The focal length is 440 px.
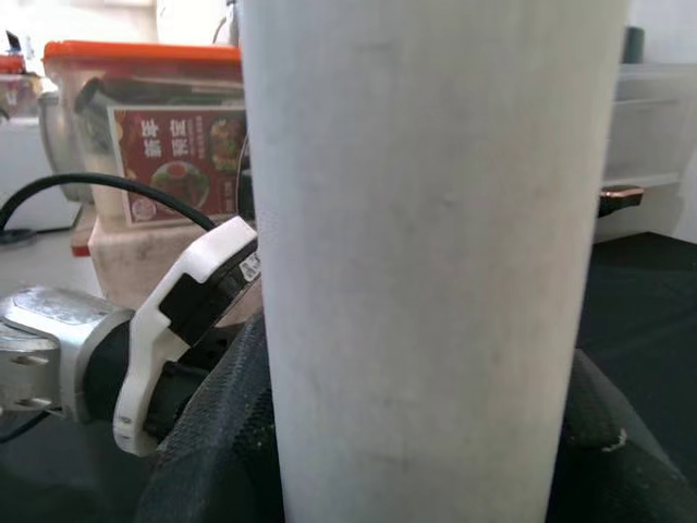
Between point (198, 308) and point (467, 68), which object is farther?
point (198, 308)

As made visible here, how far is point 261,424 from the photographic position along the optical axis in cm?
6.0

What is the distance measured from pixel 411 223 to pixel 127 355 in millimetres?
198

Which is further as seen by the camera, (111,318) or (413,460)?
(111,318)

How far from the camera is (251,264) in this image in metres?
0.18

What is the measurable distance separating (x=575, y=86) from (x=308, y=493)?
0.06m

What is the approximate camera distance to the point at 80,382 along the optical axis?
0.684 ft

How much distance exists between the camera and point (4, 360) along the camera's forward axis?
20.2 centimetres

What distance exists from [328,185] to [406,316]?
0.02 m

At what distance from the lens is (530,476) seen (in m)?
0.06

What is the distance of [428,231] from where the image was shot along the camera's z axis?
5.2cm

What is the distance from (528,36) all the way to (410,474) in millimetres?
52

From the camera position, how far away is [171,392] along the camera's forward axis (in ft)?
0.62

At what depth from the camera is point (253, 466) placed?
0.06 metres

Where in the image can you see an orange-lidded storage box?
(142, 131)

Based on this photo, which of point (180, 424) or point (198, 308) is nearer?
point (180, 424)

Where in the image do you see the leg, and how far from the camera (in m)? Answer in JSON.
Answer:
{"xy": [437, 274], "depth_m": 0.052}

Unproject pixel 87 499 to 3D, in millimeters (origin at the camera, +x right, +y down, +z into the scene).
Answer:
(-143, 133, 241)

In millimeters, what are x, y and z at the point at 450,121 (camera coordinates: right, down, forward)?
(11, -15, 49)
